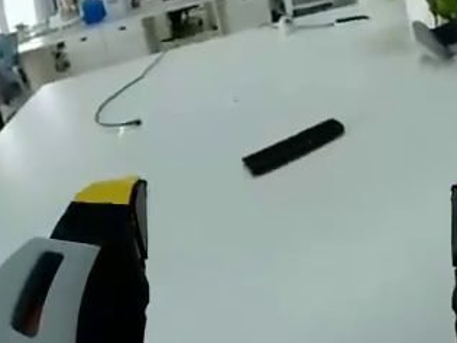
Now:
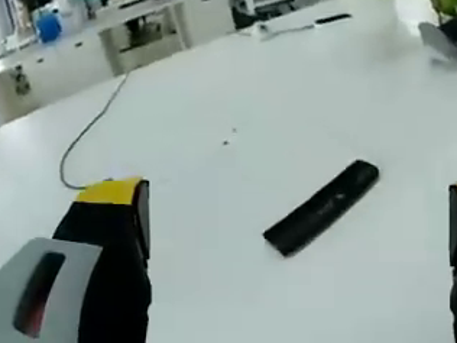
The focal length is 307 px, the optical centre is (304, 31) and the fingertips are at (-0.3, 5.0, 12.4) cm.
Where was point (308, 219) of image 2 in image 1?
[281, 152]
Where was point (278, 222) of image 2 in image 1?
[256, 152]
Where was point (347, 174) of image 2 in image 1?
[320, 127]
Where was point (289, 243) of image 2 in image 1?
[261, 166]
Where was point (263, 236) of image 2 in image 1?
[243, 161]
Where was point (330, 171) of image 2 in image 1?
[310, 125]
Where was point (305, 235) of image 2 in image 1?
[275, 162]
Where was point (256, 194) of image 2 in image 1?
[248, 135]
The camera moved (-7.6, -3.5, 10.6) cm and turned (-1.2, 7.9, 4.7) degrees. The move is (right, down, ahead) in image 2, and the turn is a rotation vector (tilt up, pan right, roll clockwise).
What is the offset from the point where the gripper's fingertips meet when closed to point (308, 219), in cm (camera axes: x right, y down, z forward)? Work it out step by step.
Match in image 1: (281, 152)
Lens distortion: too large to triangulate
Estimated depth ≈ 27.3 cm
Right of the camera ≈ 0.4 cm
Down from the camera ≈ 19.4 cm
From the fingertips = (right, down, depth) - fingertips = (0.4, 19.4, 27.3) - (-0.3, 5.0, 12.4) = (0.7, 14.4, 14.9) cm
Would the fingertips close on that exact spot? no
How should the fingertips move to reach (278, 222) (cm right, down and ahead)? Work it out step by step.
Match in image 1: (256, 152)
Lens distortion: too large to triangulate
Estimated depth ≈ 28.6 cm
Right of the camera ≈ -2.8 cm
Down from the camera ≈ 20.7 cm
From the fingertips = (right, down, depth) - fingertips = (-2.8, 20.7, 28.6) - (-0.3, 5.0, 12.4) = (-2.5, 15.7, 16.2) cm
Would the fingertips close on that exact spot? no
